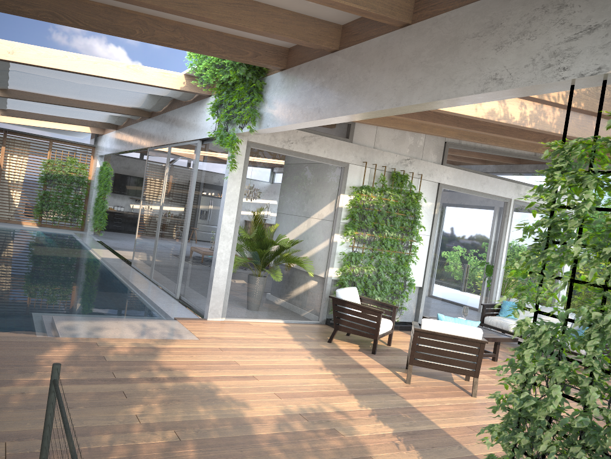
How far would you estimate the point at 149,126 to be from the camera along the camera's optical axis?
12.3m

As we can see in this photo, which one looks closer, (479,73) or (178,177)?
(479,73)

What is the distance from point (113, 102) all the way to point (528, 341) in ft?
33.2

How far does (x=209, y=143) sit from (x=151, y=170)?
3.45m

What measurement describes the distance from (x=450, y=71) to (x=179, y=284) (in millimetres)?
6411

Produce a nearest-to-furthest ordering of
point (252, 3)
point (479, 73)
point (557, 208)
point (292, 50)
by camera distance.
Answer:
point (557, 208) < point (479, 73) < point (252, 3) < point (292, 50)

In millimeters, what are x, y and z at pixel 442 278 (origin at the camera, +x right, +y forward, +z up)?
(2563, 10013, -904)

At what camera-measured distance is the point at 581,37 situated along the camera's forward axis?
311 centimetres

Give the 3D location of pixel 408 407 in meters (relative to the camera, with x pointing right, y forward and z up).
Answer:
(1.00, 5.24, -1.73)

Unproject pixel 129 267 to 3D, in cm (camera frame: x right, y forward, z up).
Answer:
(-398, 1214, -85)

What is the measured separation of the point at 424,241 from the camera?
9.68 m

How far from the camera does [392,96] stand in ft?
15.1

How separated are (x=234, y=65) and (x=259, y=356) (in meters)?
3.60

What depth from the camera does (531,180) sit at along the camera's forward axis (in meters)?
11.0

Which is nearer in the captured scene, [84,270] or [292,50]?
[292,50]

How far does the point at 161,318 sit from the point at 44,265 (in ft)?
14.9

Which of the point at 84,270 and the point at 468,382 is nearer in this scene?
the point at 468,382

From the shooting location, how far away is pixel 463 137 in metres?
9.18

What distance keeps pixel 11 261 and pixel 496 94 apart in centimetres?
1028

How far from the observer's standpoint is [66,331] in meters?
6.07

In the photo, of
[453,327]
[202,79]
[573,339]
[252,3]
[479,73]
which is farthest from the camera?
[202,79]

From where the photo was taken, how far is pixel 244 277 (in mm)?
8033

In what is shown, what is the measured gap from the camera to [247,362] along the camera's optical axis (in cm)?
592
